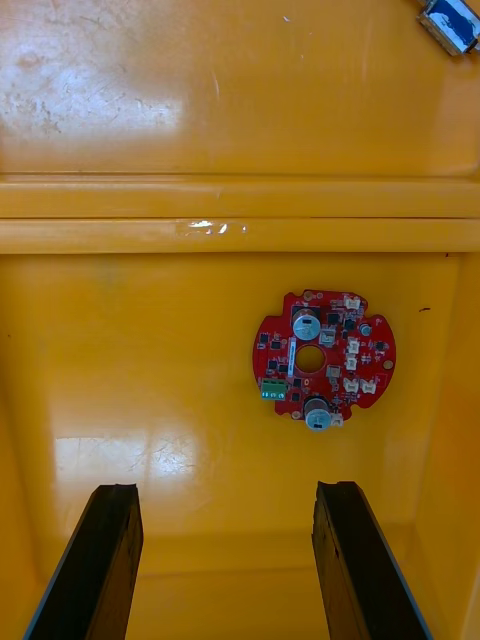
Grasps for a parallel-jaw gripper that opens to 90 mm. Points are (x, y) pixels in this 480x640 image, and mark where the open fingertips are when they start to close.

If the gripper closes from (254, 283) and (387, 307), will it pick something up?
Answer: No

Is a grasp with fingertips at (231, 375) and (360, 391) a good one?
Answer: No

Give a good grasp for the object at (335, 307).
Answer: [[279, 311], [401, 356]]

